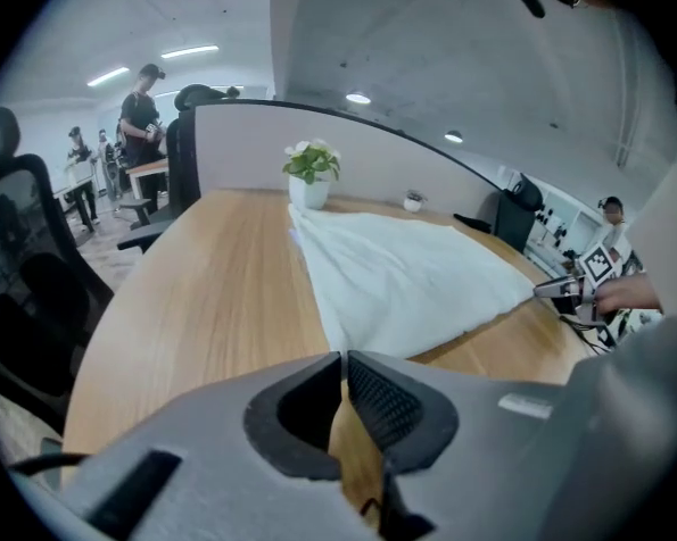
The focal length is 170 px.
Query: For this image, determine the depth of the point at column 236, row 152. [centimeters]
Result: 37.5
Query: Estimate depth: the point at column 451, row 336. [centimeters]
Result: 15.1
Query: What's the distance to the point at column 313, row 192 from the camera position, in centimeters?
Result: 33.8
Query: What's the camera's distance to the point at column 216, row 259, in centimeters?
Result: 18.4
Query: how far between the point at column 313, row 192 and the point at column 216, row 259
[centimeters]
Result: 23.4
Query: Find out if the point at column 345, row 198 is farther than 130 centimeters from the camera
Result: no
